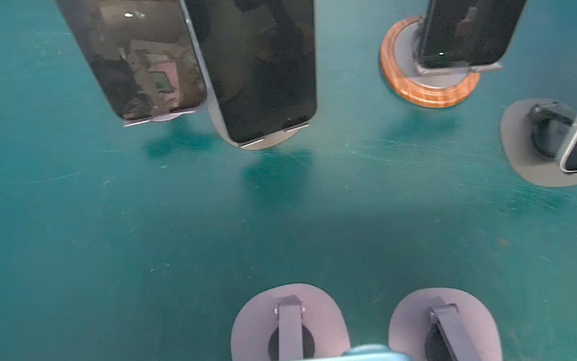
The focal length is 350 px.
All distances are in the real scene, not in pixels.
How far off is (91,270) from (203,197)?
9.2 cm

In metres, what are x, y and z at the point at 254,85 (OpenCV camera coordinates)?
(-0.020, -0.053, 0.229)

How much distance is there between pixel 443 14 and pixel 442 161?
0.103 meters

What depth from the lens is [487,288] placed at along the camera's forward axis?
0.241 m

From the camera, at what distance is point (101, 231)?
0.895ft

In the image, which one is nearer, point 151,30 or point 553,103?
point 151,30

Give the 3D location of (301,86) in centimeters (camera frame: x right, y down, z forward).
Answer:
(1.0, -5.6, 23.9)

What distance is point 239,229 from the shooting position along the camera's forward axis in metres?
0.269

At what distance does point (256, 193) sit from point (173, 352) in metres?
0.122

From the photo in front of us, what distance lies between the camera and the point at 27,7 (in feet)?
1.190

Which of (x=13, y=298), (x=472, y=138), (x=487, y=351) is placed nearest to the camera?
(x=487, y=351)

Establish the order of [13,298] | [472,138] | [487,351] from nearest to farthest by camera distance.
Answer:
1. [487,351]
2. [13,298]
3. [472,138]

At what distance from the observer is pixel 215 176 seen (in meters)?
0.288

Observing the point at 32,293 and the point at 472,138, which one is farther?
the point at 472,138

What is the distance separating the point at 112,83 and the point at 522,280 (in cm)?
32.9

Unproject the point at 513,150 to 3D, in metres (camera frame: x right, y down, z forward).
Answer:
(0.193, -0.023, 0.285)

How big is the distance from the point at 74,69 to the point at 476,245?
36.4cm

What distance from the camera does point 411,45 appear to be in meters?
0.318

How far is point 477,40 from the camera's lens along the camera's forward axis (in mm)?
255

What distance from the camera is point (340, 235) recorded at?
26.3 cm

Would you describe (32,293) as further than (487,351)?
Yes

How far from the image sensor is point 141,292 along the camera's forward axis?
253 mm

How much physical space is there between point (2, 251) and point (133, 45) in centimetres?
16.9
